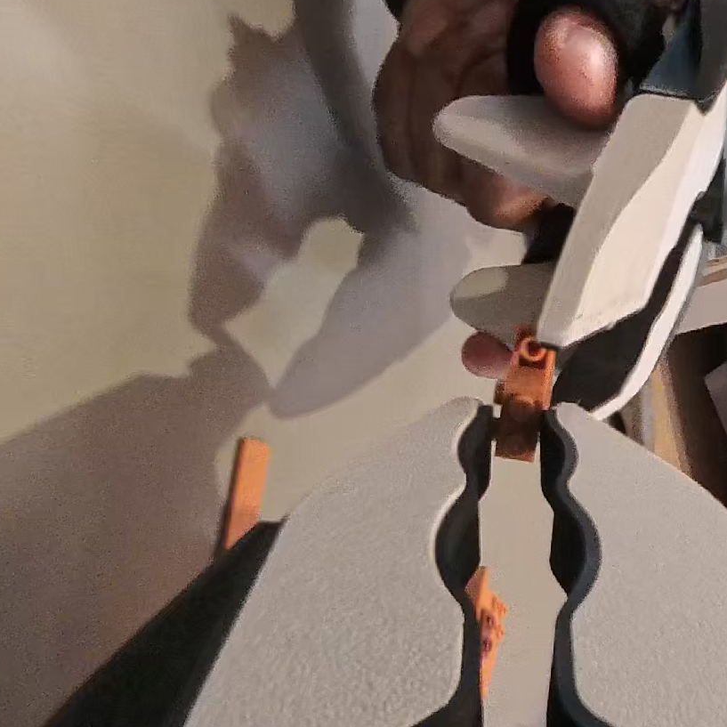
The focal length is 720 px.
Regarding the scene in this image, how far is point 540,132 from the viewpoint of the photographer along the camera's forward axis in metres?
0.158

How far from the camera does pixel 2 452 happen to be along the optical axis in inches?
6.16

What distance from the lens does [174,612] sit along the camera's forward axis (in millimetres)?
85

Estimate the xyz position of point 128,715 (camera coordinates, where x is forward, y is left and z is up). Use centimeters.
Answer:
(7.2, 2.2, -3.5)

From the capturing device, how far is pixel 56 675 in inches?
5.98

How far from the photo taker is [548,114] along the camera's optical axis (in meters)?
0.164

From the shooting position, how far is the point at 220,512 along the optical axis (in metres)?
0.187

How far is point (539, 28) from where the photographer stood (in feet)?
0.527

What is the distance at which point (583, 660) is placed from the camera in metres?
0.070

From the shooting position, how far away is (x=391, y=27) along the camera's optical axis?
29.7cm
